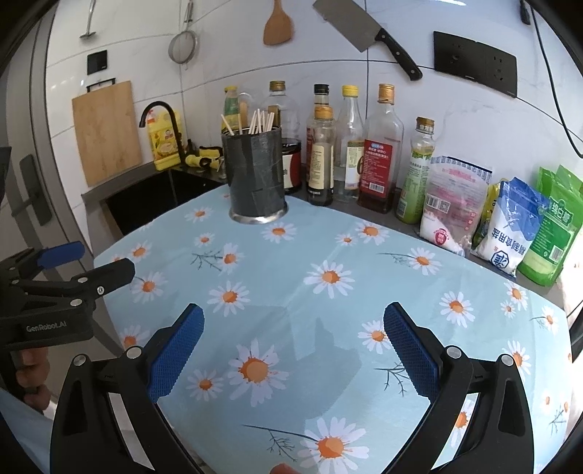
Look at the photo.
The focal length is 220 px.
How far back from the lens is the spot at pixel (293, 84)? About 17.9 in from the camera.
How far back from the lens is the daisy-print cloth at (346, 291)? About 10.8 in from the camera.
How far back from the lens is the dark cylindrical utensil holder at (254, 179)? About 14.3 in from the camera.
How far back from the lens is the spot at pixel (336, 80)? About 15.4 in from the camera.
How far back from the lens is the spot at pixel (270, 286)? About 11.2 in from the camera.
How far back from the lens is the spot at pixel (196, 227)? About 15.9 in from the camera.
